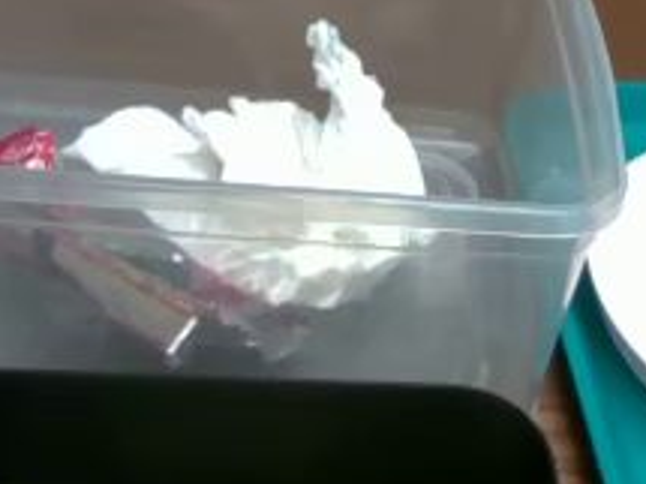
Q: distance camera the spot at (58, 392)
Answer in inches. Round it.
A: About 10 in.
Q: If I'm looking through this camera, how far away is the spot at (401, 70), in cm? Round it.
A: That's 39 cm.
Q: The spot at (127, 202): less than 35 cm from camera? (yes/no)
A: Yes.
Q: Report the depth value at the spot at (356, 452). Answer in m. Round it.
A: Maybe 0.27 m.
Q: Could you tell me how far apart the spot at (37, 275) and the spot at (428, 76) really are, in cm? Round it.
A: It comes to 19 cm.
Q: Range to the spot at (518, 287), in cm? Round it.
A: It's roughly 24 cm from the lens.
